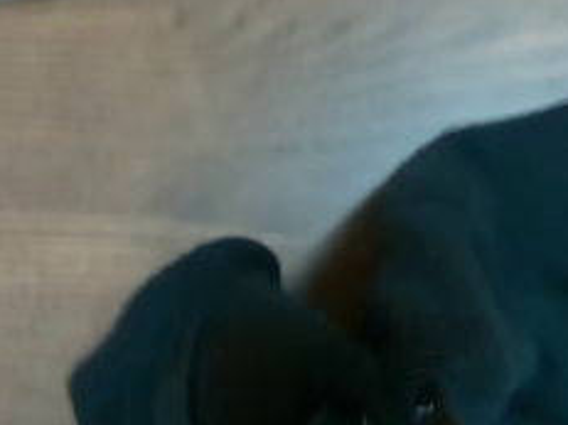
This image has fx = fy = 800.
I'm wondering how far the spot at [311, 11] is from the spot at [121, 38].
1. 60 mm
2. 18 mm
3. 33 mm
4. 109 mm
4

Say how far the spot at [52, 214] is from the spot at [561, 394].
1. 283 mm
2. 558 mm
1

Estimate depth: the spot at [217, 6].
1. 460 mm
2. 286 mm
1

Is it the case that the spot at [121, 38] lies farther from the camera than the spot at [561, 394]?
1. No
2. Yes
2

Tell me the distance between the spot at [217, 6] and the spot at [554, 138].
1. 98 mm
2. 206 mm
2

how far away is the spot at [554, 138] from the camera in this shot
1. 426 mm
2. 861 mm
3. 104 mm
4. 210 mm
1

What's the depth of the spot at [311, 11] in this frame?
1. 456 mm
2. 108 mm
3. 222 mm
1

